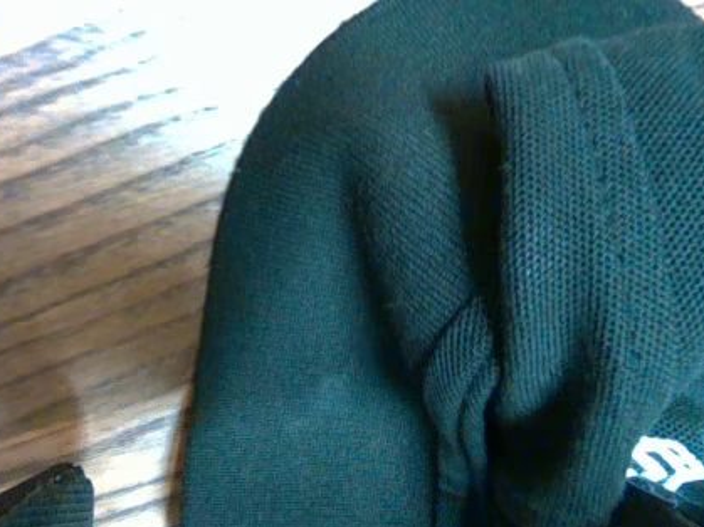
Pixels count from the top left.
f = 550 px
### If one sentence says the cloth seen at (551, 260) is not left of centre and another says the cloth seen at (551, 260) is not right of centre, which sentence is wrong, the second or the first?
the second

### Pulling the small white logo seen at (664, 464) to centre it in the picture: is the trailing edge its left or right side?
right

